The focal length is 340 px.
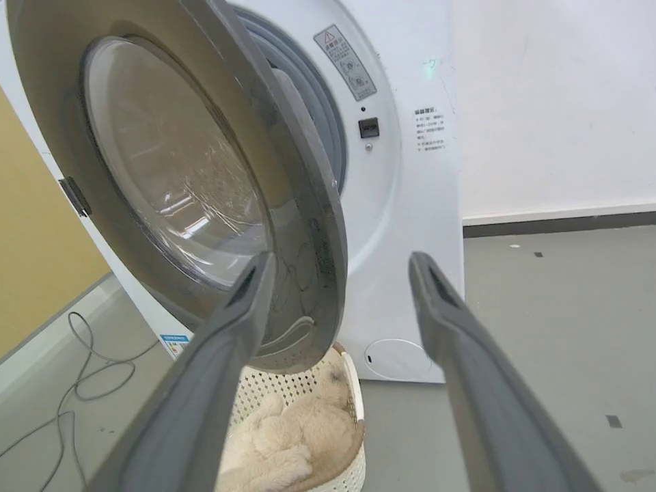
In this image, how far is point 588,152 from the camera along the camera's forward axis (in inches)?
30.68

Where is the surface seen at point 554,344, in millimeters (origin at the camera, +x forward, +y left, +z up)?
(630, -439, -191)

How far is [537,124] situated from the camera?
2.543 feet

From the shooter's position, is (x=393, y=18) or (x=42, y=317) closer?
(x=393, y=18)

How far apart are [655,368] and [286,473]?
0.632m

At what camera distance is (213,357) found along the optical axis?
0.241 feet

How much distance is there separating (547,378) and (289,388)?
1.519 ft

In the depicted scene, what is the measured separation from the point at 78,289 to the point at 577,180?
59.02 inches

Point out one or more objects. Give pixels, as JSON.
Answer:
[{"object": "grey gasket", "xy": [316, 103]}, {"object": "door", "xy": [172, 170]}]

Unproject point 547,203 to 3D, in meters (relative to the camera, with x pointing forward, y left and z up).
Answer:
(0.867, -0.584, 0.112)

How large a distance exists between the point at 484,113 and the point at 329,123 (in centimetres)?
57.1

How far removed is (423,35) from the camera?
31.3 cm

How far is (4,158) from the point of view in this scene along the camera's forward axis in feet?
2.937

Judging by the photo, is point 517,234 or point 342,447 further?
point 517,234

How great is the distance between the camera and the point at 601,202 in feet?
2.735

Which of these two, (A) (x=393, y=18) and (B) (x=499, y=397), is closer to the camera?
(B) (x=499, y=397)

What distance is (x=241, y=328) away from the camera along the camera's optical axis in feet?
0.278

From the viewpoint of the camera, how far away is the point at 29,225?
955mm
